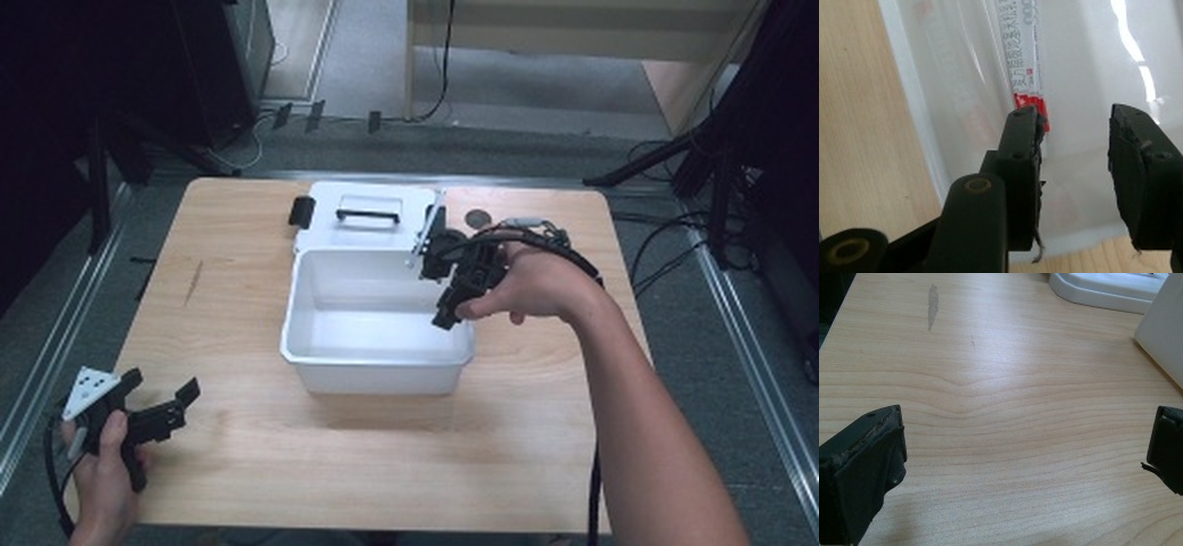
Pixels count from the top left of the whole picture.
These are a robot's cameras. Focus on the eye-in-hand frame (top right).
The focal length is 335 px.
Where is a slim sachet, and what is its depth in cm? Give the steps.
Pixel: (1022, 39)
Endpoints: (1004, 53), (1038, 50)
Size in the image = √((1038 − 1004)² + (53 − 50)²) = 34 px
Real size ≈ 2.5 cm
Depth = focal length × real size ÷ size in the image = 335 × 2.5 ÷ 34 = 24.6 cm
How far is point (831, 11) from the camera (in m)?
0.255
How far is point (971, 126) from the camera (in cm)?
25.5
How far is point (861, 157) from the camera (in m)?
0.261
